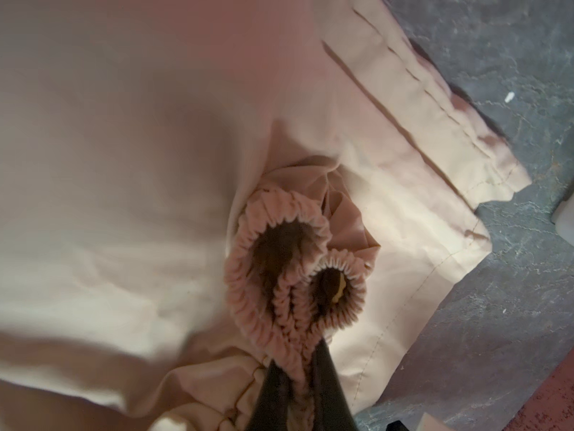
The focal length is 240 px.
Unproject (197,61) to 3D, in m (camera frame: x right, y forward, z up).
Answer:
(-0.035, 0.098, 0.057)

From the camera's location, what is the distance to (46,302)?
0.365ft

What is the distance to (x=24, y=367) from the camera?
11.8cm

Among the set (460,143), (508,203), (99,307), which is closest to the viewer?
(99,307)

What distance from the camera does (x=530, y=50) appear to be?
14.7 cm

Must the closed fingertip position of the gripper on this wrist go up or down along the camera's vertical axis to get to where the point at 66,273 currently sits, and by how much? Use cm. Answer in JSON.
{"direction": "up", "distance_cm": 2.7}

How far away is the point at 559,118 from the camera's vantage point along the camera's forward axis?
176 millimetres

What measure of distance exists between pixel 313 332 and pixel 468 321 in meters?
0.27

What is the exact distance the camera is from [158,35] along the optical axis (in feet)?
0.30

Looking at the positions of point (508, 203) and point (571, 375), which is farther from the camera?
point (571, 375)

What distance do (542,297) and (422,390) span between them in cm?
18.3

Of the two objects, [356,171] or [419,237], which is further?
[419,237]

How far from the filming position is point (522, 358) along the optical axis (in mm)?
338

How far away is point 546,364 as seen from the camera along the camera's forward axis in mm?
375

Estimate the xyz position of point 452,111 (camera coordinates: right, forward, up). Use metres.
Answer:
(0.103, 0.144, 0.060)

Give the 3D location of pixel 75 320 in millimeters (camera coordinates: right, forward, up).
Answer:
(-98, 117, -46)

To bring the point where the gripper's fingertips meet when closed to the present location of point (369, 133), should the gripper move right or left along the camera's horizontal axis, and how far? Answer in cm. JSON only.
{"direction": "right", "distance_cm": 4.2}

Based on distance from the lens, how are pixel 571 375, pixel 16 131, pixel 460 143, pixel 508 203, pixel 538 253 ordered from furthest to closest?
pixel 571 375
pixel 538 253
pixel 508 203
pixel 460 143
pixel 16 131

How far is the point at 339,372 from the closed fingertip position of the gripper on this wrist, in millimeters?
140

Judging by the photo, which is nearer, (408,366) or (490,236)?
(490,236)

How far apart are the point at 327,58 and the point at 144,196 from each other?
10.2 centimetres

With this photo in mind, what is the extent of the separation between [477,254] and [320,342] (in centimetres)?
18.7

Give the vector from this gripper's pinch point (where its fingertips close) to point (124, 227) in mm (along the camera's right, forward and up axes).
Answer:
(-75, 16, 46)

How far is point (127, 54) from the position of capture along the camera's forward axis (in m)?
0.09

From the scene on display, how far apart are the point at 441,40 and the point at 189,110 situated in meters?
0.14

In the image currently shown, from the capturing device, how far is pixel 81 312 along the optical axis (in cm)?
11.7

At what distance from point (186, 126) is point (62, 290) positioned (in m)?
0.09
